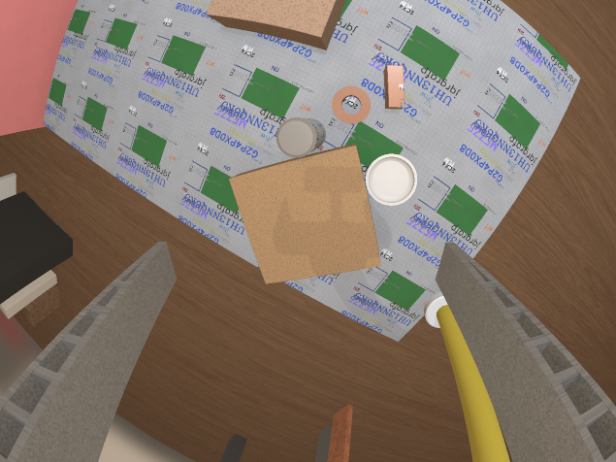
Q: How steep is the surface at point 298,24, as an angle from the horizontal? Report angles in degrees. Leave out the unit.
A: 1
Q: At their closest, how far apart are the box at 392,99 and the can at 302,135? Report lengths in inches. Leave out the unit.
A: 4
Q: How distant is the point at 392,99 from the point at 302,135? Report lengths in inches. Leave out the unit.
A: 6
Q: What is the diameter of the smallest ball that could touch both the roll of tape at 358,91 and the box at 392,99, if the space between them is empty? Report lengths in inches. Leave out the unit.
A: 1
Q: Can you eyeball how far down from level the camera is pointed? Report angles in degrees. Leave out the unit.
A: 67
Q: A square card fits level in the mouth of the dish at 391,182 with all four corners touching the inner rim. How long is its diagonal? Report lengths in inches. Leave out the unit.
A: 3
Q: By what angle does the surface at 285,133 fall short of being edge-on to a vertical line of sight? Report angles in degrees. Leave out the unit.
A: 89
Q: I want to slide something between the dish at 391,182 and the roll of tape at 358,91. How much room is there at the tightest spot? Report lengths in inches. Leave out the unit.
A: 3
